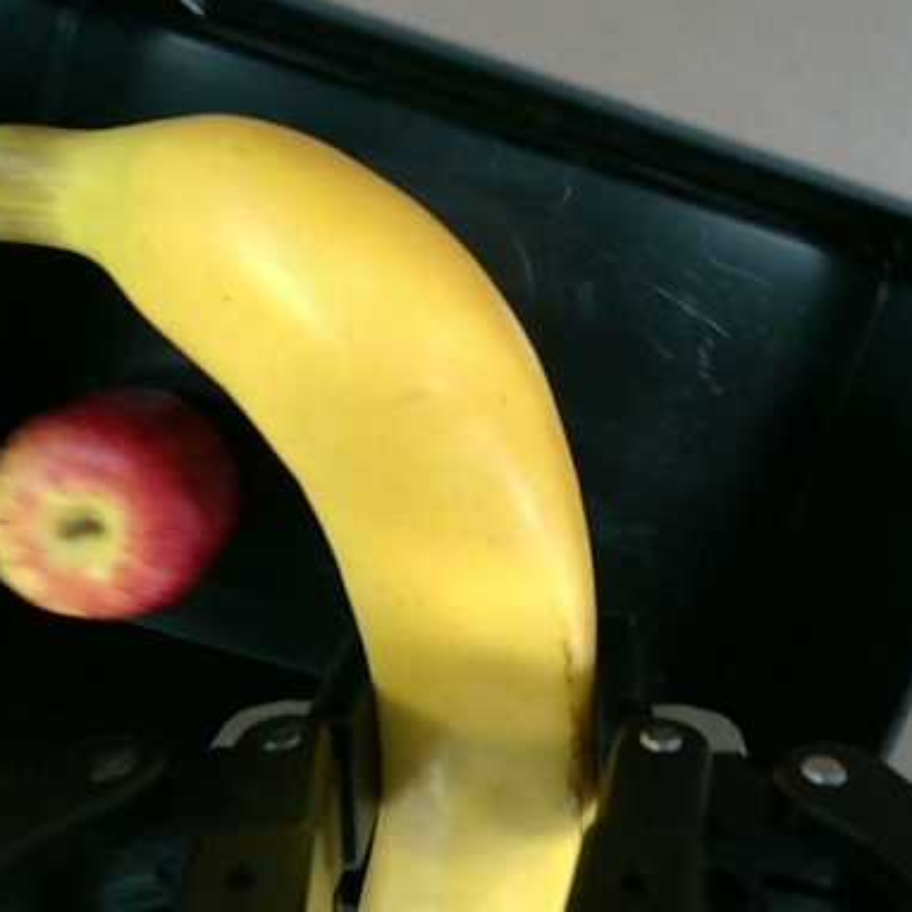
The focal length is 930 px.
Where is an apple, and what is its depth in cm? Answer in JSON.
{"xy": [106, 500], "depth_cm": 27.1}
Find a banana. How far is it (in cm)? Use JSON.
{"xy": [335, 309], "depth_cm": 12.2}
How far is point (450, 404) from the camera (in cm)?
12.5
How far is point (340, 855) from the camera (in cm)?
12.3
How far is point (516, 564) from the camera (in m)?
0.129
